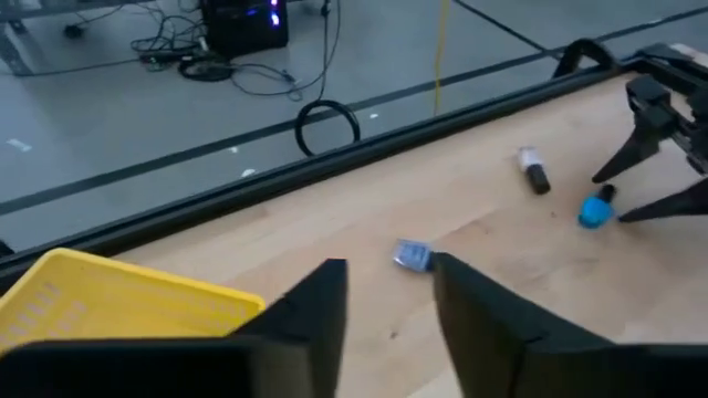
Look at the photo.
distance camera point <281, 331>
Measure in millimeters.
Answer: 61 millimeters.
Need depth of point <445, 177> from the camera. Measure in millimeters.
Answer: 380 millimeters.
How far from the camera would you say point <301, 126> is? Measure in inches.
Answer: 60.8 inches.
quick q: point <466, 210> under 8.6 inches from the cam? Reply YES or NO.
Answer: NO.
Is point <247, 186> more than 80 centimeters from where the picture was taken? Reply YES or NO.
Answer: NO.
